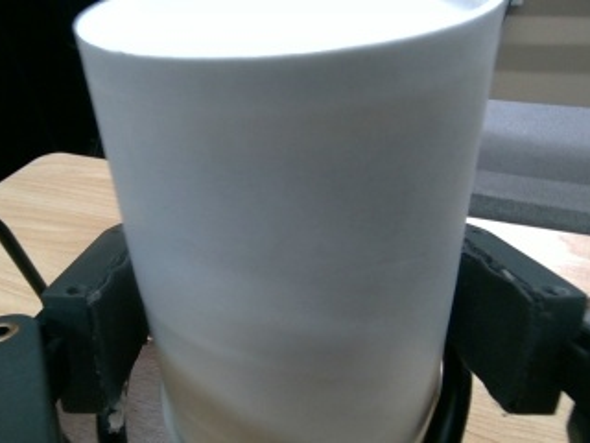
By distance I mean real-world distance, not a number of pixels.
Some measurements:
The segment joining pixel x=506, y=80 and pixel x=513, y=275 has a length of five feet.
From the lens, pixel x=506, y=80 is about four feet away.
distance from pixel x=578, y=218 to pixel x=550, y=353 is roughly five feet
From the camera's viewpoint, the farther of pixel x=561, y=150 and pixel x=578, y=218 is pixel x=561, y=150.
